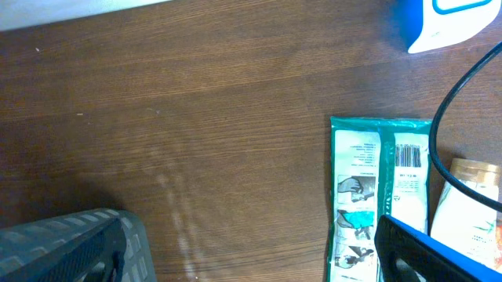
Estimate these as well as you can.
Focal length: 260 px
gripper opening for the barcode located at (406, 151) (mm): 34
